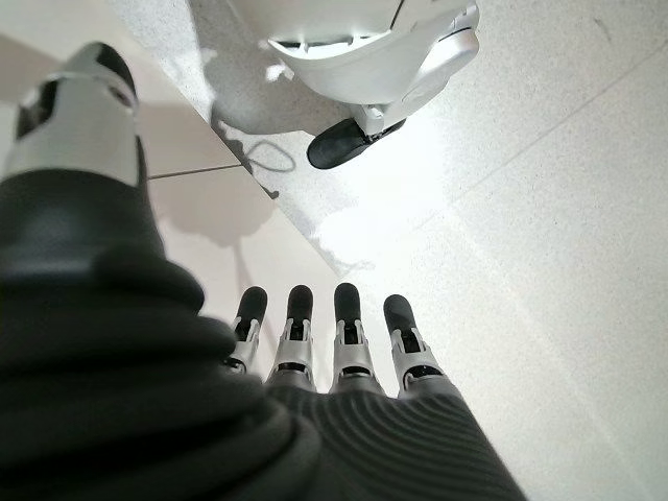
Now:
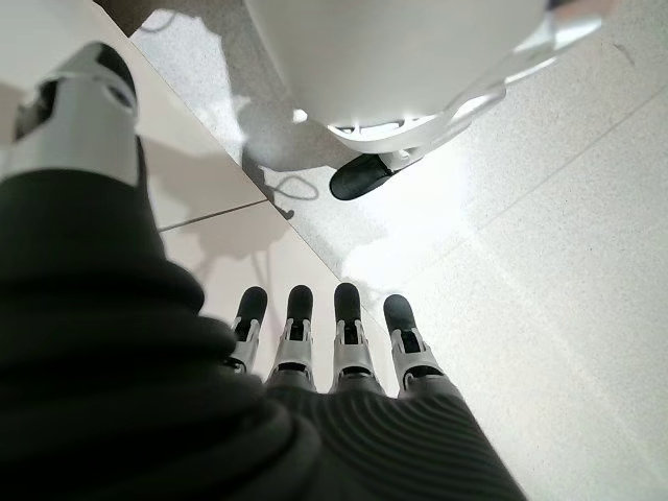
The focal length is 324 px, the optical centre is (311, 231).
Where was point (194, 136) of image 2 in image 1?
[161, 91]
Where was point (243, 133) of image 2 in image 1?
[216, 93]
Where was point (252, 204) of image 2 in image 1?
[224, 167]
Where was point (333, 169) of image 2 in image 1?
[311, 136]
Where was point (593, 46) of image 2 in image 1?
[573, 19]
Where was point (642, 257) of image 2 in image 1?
[602, 231]
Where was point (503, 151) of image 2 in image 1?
[480, 124]
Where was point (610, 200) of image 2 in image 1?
[577, 176]
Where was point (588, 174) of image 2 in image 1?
[558, 150]
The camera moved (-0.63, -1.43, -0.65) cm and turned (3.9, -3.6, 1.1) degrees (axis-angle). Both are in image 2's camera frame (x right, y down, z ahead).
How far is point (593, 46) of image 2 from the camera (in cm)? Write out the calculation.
Same point in image 1: (573, 19)
Lens distortion: too large to triangulate
Estimated depth ≈ 53.2 cm
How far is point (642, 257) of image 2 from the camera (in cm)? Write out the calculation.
Same point in image 1: (602, 231)
Lens distortion: too large to triangulate
Estimated depth ≈ 58.3 cm
